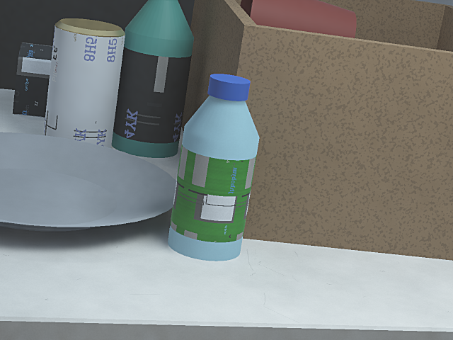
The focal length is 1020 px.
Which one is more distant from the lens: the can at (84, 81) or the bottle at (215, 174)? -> can
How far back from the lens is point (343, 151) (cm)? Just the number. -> 80.6
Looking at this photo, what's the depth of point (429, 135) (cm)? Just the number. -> 81.0
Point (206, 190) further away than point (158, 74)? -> no
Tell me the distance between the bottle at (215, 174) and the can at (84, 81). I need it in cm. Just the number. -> 25.1
